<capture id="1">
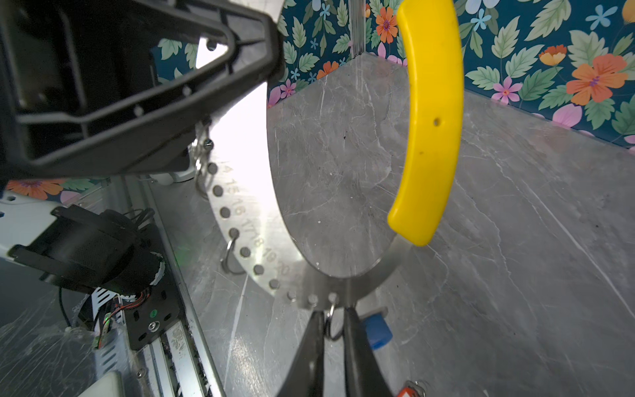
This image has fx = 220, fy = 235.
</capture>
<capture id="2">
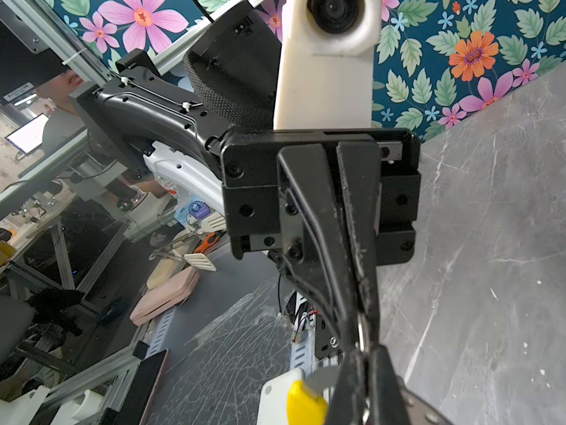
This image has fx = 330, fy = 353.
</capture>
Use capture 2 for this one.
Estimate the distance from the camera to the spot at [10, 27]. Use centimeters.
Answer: I'd say 76.3 cm.
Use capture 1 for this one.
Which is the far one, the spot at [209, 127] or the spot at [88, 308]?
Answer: the spot at [88, 308]
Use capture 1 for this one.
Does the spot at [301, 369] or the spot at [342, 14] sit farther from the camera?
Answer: The farther one is the spot at [342, 14].
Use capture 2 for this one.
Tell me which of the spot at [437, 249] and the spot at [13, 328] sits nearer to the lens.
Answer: It's the spot at [437, 249].
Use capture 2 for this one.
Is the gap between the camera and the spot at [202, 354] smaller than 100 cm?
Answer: Yes
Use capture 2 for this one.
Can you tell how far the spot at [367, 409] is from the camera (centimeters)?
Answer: 8.2 cm from the camera.
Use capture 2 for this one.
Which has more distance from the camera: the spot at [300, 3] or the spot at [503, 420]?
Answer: Looks like the spot at [503, 420].
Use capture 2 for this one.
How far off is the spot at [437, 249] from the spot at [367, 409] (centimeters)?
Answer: Estimated: 42.3 cm.
